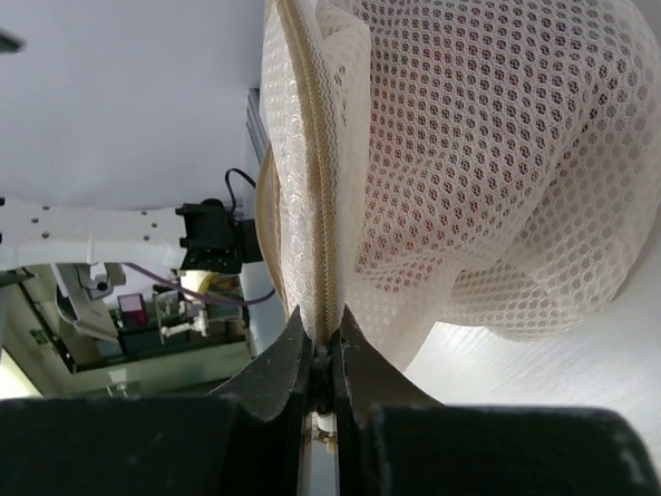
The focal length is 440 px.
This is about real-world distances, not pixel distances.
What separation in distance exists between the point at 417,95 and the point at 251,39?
25.10 inches

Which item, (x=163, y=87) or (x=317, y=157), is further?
(x=163, y=87)

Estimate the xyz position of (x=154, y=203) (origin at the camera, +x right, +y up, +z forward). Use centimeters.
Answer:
(-36.5, 9.3, 90.9)

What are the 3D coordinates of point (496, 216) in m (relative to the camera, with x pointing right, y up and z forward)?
(0.059, 0.011, 0.153)

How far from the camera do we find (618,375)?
0.162 meters

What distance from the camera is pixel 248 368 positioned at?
8.9 cm

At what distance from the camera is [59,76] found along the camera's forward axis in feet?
2.177

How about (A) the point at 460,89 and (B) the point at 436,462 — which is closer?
(B) the point at 436,462

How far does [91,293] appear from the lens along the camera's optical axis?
39.55 inches

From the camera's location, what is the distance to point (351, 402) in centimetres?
6.8

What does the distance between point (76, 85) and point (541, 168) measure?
74.6 cm

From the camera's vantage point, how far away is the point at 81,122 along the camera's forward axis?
2.397 feet

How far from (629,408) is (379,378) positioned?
132 millimetres

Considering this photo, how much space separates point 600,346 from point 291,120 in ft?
0.486

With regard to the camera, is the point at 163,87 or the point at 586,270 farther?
the point at 163,87

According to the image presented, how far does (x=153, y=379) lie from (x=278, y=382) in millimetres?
5093

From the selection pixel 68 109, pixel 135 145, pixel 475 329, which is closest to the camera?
pixel 475 329

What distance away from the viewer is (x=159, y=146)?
0.815 metres

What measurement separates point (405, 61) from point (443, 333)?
177 mm

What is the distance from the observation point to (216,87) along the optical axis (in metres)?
0.760

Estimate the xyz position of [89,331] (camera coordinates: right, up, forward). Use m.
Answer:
(-0.496, -0.172, 0.898)

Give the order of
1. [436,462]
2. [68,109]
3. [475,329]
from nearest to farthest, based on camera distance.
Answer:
[436,462]
[475,329]
[68,109]

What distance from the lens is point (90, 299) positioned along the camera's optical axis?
99.2 cm
